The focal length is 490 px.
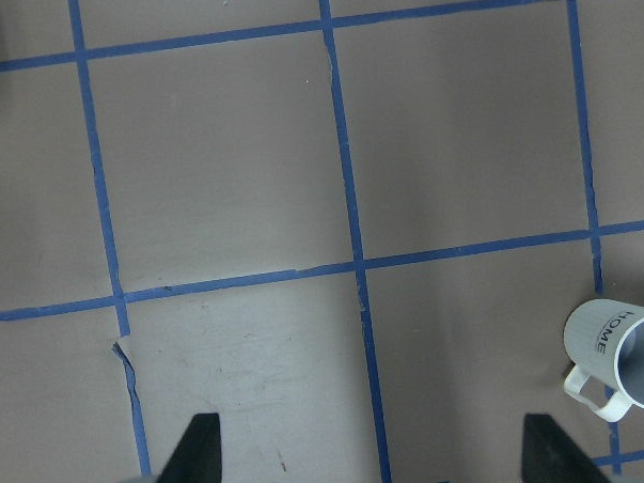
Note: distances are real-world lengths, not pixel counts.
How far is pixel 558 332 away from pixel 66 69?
55.6 centimetres

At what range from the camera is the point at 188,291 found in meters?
0.50

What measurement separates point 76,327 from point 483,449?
1.419 feet

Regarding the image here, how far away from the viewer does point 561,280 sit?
1.638 feet

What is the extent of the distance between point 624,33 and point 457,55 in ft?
0.56

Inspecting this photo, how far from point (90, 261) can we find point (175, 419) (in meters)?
0.18

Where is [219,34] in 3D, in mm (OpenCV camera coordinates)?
(-100, -201, 484)

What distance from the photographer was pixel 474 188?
1.619 feet

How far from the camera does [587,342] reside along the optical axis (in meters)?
0.45

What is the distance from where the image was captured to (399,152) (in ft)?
1.61

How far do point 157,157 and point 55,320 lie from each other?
0.19 meters

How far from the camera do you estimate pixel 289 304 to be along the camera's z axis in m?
0.50

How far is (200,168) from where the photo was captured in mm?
490

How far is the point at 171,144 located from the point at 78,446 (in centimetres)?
31.9

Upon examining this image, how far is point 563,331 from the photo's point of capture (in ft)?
1.65

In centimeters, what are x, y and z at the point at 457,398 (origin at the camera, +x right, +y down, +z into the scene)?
(13.9, 16.1, 50.4)

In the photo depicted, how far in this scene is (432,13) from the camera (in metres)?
0.48

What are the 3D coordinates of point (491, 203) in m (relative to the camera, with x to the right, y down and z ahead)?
(0.171, -0.038, 0.494)
